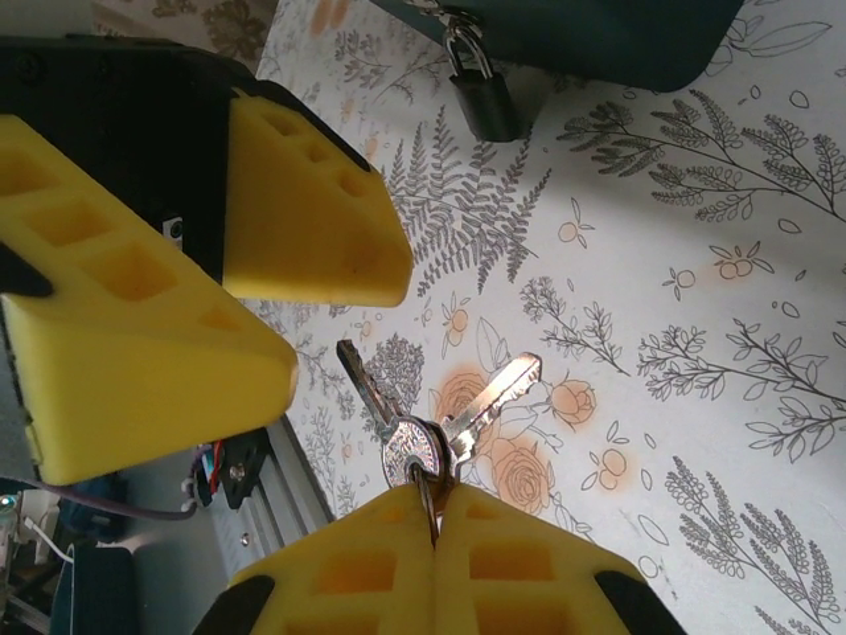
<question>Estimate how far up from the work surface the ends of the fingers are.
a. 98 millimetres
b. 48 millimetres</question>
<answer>a. 98 millimetres</answer>
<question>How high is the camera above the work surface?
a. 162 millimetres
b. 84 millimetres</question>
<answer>a. 162 millimetres</answer>
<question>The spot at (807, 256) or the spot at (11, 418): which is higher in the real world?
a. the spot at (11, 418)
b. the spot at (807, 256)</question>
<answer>a. the spot at (11, 418)</answer>
